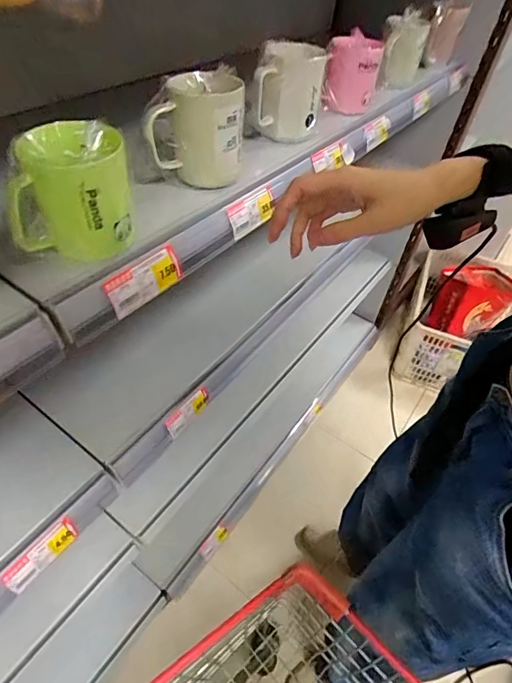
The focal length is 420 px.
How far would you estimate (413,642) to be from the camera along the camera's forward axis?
648 millimetres

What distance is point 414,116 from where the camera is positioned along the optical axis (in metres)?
0.878

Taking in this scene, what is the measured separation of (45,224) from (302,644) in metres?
0.762

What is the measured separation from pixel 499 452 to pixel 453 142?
1.086 m

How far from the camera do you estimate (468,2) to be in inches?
36.57

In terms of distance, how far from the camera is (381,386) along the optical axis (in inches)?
69.51

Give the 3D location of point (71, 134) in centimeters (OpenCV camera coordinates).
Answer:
(-16.1, -18.0, 36.6)

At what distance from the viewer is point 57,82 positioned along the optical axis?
592mm

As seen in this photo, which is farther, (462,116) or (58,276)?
(462,116)

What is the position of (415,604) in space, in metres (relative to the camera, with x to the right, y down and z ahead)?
(0.233, 0.384, 0.614)

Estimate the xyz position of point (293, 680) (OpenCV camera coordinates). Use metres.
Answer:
(0.062, 0.557, 0.692)

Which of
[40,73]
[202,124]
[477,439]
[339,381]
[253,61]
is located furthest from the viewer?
[339,381]

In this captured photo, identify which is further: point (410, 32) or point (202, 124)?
point (410, 32)

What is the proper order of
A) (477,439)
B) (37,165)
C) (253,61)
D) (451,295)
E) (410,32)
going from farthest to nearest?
(451,295), (253,61), (410,32), (477,439), (37,165)

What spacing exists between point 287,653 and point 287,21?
1291mm

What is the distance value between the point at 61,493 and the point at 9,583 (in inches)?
7.05

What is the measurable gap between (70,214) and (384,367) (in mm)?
1593

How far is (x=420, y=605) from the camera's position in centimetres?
60.7

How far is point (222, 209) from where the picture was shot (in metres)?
0.494

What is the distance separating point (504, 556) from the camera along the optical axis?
449mm

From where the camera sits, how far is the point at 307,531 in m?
1.269

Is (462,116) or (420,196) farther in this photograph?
(462,116)

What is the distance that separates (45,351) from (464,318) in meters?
1.685
